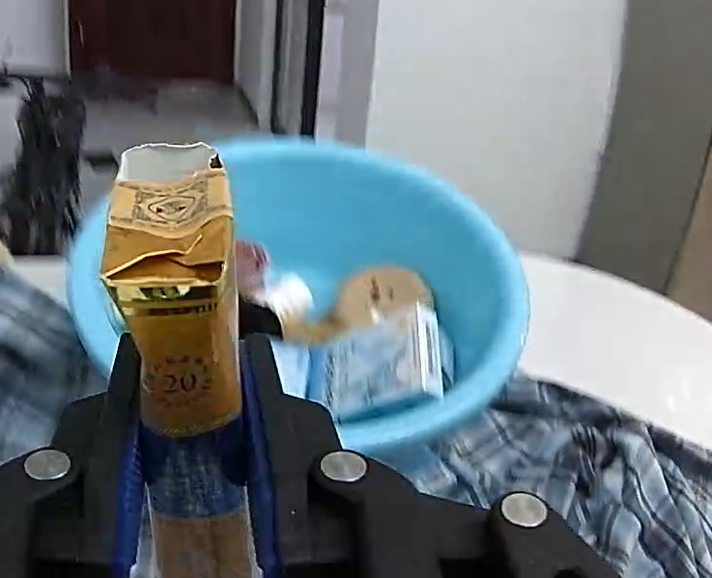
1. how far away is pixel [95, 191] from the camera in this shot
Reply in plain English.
Pixel [95, 191] is at a depth of 2.40 meters.
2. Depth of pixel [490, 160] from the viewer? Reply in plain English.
Measured from the camera, pixel [490, 160] is 1.93 meters away.
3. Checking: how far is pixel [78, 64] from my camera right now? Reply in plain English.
From the lens, pixel [78, 64] is about 3.71 meters away.
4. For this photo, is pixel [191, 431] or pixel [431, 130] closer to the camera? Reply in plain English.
The nearer to the camera, of pixel [191, 431] and pixel [431, 130], is pixel [191, 431].
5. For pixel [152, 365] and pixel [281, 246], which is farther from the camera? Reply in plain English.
Out of pixel [152, 365] and pixel [281, 246], the one further from the camera is pixel [281, 246].
